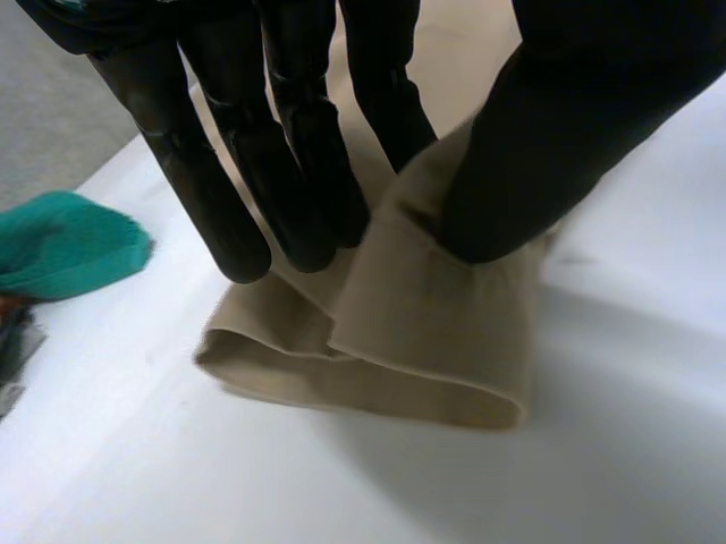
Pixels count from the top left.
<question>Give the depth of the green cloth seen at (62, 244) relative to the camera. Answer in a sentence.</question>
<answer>The green cloth seen at (62, 244) appears at a camera distance of 12.6 inches.</answer>
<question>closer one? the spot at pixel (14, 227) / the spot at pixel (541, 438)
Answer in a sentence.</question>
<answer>Of the two, the spot at pixel (14, 227) and the spot at pixel (541, 438), the one nearest the camera is the spot at pixel (541, 438).</answer>
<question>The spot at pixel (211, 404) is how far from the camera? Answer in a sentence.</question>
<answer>Looking through the camera, the spot at pixel (211, 404) is about 7.1 inches away.</answer>
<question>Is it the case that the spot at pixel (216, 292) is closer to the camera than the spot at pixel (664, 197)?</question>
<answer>no</answer>
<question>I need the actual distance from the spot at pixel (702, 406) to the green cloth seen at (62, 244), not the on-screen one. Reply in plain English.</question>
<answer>Straight-line distance, the spot at pixel (702, 406) to the green cloth seen at (62, 244): 14.7 inches.</answer>
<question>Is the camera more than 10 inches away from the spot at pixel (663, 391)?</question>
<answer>no</answer>
